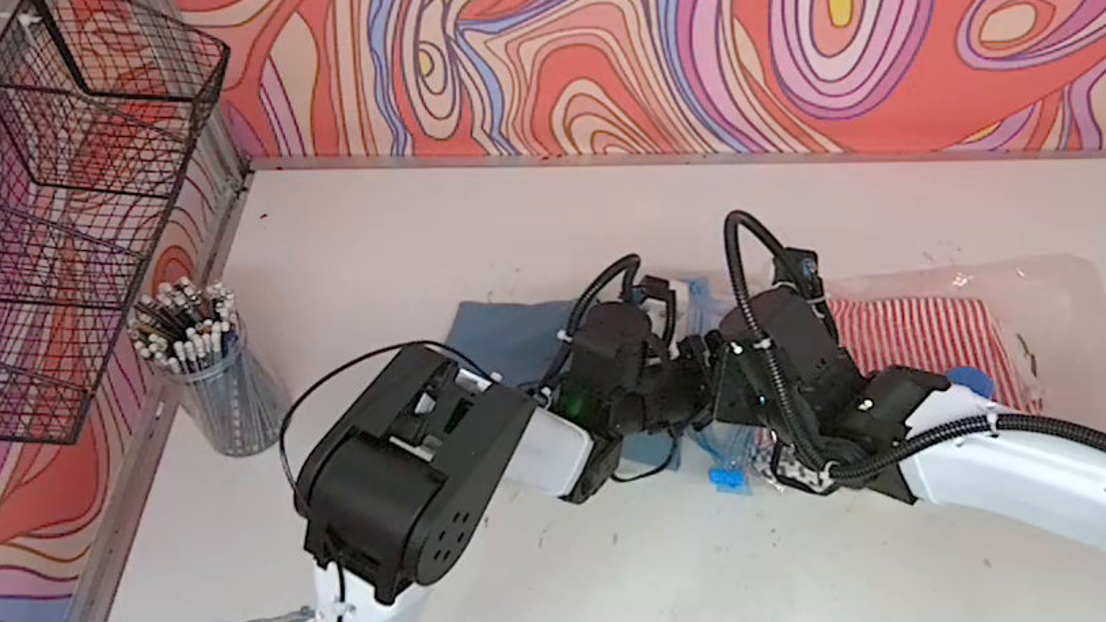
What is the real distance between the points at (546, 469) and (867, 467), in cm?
25.6
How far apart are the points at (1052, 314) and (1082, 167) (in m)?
0.288
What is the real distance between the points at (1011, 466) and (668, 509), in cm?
44.4
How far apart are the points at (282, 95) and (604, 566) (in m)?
0.683
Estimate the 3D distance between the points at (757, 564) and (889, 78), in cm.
59.3
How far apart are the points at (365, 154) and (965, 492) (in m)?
0.909
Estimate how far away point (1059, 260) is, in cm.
112.6
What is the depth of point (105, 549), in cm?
96.3
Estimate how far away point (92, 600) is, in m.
0.928
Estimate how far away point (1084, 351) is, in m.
1.054
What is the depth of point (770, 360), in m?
0.684
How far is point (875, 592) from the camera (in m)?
0.897
